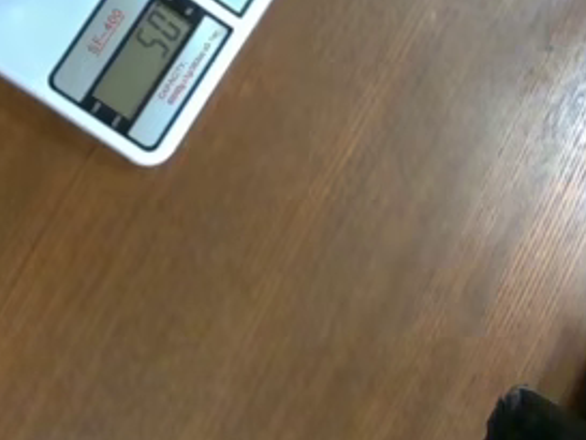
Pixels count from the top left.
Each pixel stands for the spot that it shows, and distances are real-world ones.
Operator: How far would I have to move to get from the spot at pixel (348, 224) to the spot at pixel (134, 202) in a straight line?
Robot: 3.9in
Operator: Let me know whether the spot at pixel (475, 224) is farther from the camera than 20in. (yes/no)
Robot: no
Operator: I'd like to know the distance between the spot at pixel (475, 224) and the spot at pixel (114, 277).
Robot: 6.7in
